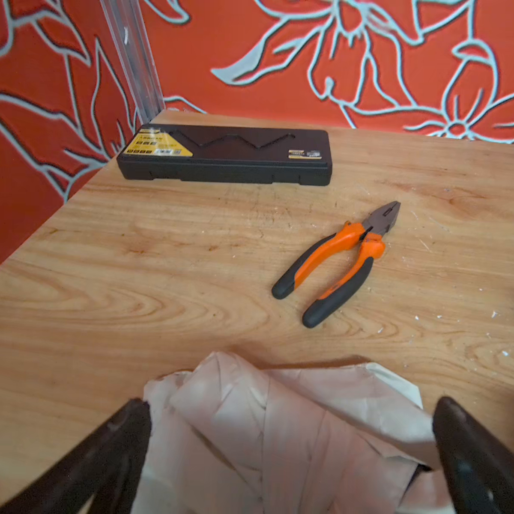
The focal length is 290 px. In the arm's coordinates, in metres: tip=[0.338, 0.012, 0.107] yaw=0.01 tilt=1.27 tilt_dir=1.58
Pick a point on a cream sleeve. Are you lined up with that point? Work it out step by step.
Cream sleeve: at (253, 449)
Where the gripper would land, going straight down: (289, 450)
Gap right in the picture ~ -0.016 m
Gap up in the picture ~ 0.000 m
Picture right, in the arm's axes = (cos(yaw), sin(yaw)) = (cos(0.01), sin(0.01)) = (1.000, 0.010)
Picture up, in the arm's axes = (-sin(yaw), cos(yaw)) = (-0.010, 1.000)
Move = gap right * picture right + gap up * picture up = -0.016 * (1.000, 0.010) + 0.000 * (-0.010, 1.000) = (-0.016, 0.000) m
Target = tip + move = (0.338, 0.012) + (-0.016, 0.000) = (0.322, 0.012) m
Distance to move = sqrt((-0.016)**2 + 0.000**2) = 0.016 m
Lined up (within 0.02 m)? 0.016 < 0.02, so yes
